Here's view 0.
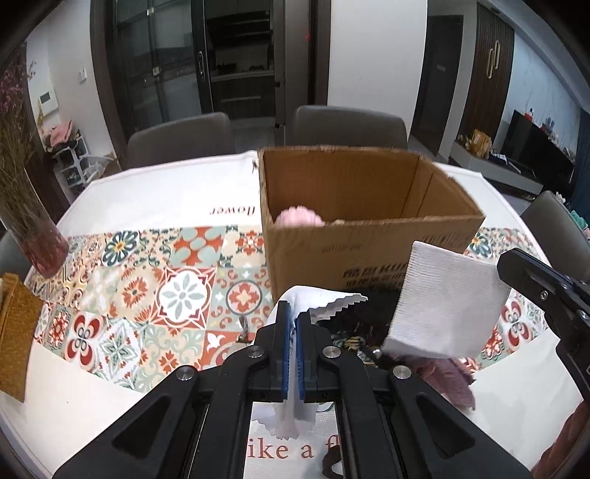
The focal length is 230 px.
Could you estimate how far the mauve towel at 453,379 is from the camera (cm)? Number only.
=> 18.3
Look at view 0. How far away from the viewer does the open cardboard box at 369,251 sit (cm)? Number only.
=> 18.5
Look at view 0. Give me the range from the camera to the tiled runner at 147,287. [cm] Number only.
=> 30.0
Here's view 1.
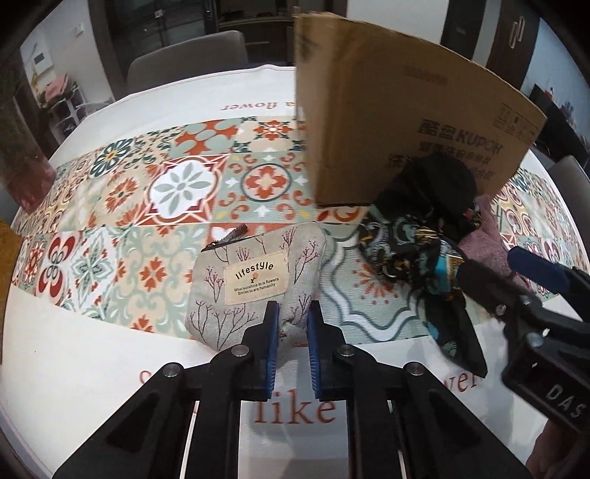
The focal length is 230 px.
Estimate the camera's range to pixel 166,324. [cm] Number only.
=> 14.8
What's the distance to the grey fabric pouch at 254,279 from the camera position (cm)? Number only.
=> 13.8
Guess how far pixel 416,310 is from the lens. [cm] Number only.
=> 15.5
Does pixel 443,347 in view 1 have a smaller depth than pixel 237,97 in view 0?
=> Yep.
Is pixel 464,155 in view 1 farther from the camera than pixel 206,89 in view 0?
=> Nope.
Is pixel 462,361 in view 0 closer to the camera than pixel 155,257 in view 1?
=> Nope.
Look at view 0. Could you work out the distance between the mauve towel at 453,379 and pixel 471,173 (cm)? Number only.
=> 73.7
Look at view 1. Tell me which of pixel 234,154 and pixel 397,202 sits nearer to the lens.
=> pixel 397,202
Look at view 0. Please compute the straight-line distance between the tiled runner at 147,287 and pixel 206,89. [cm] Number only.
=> 139.1
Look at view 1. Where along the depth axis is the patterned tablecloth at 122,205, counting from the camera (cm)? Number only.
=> 20.3
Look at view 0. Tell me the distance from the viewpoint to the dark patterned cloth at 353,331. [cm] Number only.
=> 23.2
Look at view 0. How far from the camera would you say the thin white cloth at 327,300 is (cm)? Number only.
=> 11.4
